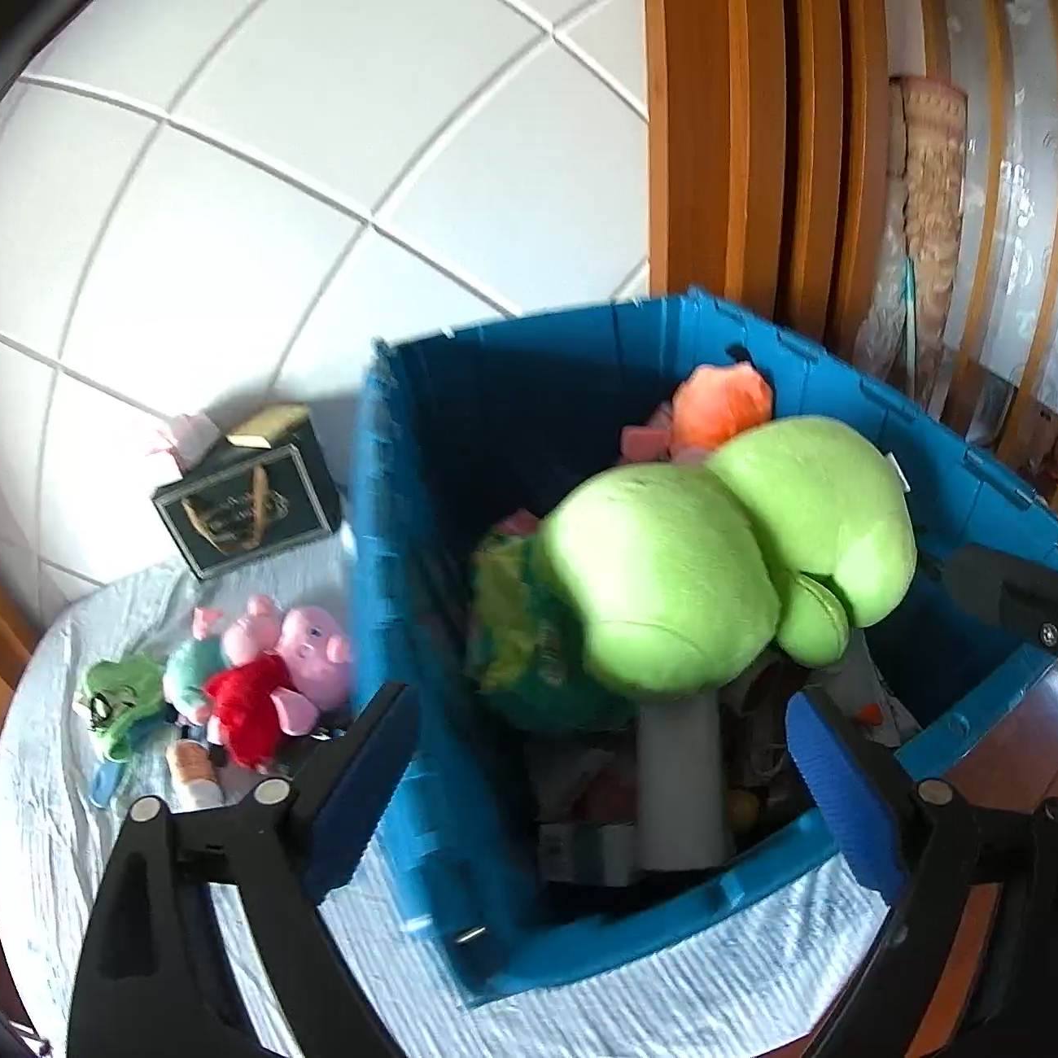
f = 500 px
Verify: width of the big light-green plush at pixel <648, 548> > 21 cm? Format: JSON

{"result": false}

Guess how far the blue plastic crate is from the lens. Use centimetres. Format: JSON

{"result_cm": 57.2}

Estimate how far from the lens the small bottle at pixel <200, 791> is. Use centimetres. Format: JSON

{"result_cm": 34.9}

